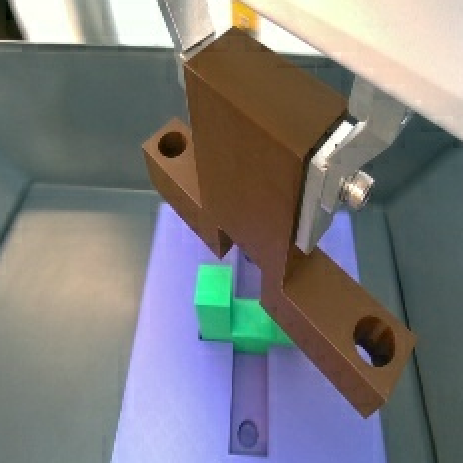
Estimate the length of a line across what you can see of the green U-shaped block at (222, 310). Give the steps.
Actual size ≈ 8.9 cm
Edge pixels: (197, 279), (256, 351)
Apparent size = √((256 - 197)² + (351 - 279)²) = 93 px
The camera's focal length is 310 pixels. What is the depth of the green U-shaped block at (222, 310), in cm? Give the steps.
Depth = focal length · actual size / apparent size = 310 · 8.9 / 93 = 29.7 cm
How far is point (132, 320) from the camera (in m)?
0.371
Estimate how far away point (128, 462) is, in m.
0.256
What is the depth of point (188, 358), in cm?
29.6
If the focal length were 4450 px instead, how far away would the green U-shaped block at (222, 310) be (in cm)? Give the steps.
Depth = focal length · actual size / apparent size = 4450 · 8.9 / 93 = 425.9 cm
